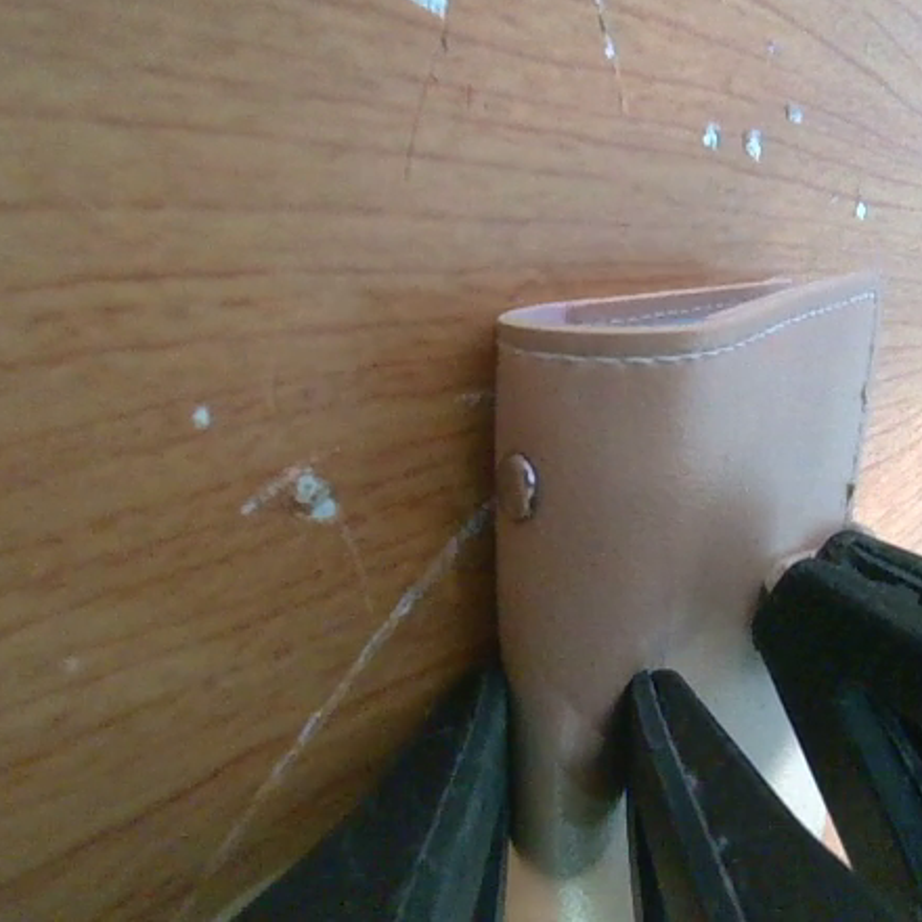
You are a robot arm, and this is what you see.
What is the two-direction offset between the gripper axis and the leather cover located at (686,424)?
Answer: Right by 0.012 meters; up by 0.036 meters.
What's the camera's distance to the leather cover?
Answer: About 0.084 meters.
